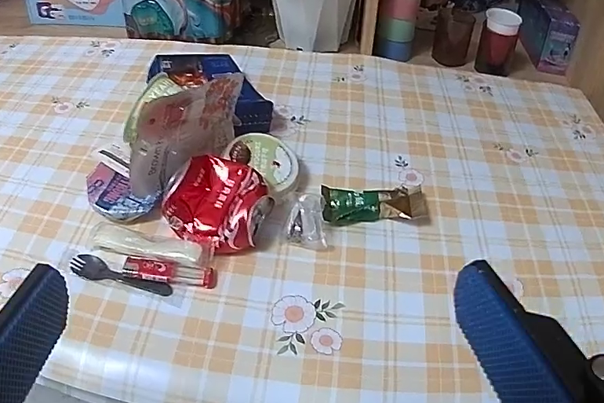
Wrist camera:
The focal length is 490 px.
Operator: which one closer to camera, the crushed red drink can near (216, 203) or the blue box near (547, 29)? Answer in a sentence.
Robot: Looking at the crushed red drink can near (216, 203) and the blue box near (547, 29), what sits nearer the lens is the crushed red drink can.
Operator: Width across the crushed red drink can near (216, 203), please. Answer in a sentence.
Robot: Measured across, the crushed red drink can near (216, 203) comes to 96 millimetres.
